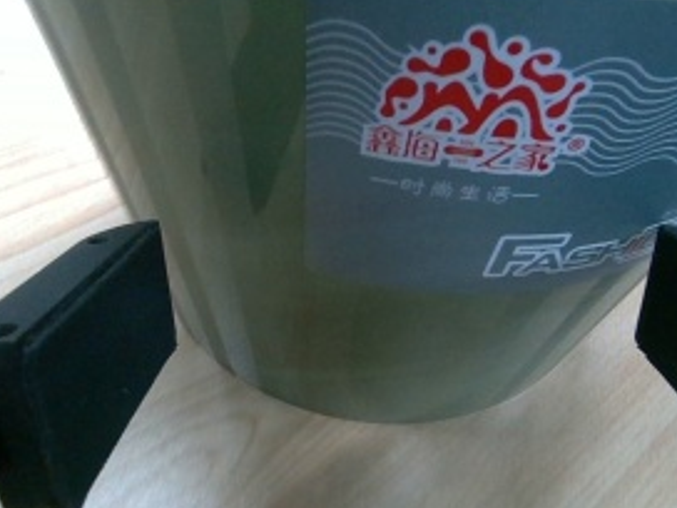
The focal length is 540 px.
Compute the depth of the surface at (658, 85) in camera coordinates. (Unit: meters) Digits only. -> 0.062
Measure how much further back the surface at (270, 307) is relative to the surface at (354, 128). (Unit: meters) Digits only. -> 0.037
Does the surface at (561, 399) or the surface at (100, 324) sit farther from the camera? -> surface at (561, 399)
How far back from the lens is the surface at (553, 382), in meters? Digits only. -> 0.165
